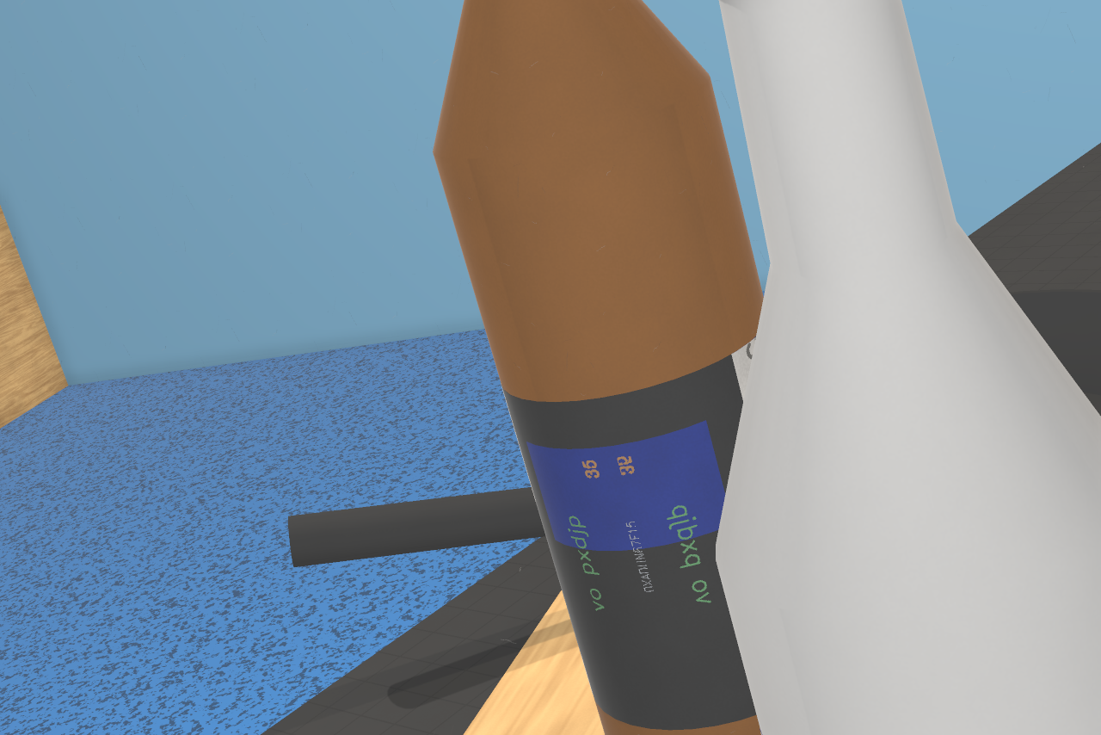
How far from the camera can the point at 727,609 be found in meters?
0.530

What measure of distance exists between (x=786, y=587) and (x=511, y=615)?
18.74 inches

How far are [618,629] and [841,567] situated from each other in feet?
0.880

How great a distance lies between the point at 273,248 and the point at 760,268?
3.580 feet

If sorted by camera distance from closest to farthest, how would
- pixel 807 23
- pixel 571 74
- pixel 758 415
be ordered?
pixel 807 23, pixel 758 415, pixel 571 74

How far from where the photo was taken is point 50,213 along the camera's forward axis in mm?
3913

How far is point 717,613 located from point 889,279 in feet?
0.880

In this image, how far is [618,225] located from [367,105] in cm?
305.5

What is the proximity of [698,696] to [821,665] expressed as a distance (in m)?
0.259

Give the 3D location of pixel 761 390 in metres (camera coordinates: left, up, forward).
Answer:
(-0.036, -0.004, 0.293)

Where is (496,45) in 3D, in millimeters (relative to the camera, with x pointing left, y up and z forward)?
(16, 93, 496)

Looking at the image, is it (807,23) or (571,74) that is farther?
(571,74)

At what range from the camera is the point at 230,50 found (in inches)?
140.12

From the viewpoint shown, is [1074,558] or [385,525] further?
[385,525]

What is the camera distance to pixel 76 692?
239.0 centimetres

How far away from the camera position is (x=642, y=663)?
54.2 cm

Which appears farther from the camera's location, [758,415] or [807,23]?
[758,415]

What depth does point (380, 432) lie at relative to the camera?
3.117m

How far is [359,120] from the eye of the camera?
350.4 cm

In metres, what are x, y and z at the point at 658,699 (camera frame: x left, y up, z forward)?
(-0.034, -0.105, 0.544)

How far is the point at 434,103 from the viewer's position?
342.2 centimetres

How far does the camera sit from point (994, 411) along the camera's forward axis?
0.277m

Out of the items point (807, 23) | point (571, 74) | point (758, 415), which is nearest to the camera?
point (807, 23)
